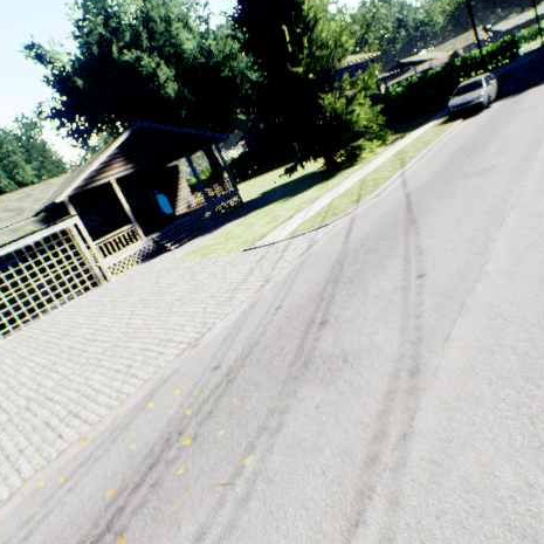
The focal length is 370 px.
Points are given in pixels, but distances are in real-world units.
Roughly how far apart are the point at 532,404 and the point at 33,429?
766cm

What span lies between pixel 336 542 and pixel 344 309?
3634 millimetres

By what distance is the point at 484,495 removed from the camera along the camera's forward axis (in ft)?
9.67

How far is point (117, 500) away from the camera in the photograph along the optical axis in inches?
177

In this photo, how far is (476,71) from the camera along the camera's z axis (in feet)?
167

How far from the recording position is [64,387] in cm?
824

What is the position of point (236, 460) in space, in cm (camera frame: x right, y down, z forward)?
(-39, 206, 428)

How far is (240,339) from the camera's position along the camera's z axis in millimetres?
6885

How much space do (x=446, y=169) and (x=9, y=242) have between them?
17045 millimetres

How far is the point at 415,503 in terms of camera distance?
310cm

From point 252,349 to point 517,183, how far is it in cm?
689

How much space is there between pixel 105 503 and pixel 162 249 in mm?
16913

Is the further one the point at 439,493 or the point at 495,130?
the point at 495,130

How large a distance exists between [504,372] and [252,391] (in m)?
3.06

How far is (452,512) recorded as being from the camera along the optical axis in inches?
115

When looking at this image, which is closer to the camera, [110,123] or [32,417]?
[32,417]

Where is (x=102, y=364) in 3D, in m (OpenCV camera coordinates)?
(-3.83, 2.05, 8.56)

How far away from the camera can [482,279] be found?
5484mm

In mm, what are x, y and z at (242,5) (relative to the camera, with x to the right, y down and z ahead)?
(-1606, -14625, 19440)

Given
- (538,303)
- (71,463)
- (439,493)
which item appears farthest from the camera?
(71,463)

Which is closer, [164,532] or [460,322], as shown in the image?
[164,532]

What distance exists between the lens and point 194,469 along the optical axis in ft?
14.5

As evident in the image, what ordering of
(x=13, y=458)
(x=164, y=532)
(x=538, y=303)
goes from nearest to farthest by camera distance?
(x=164, y=532)
(x=538, y=303)
(x=13, y=458)
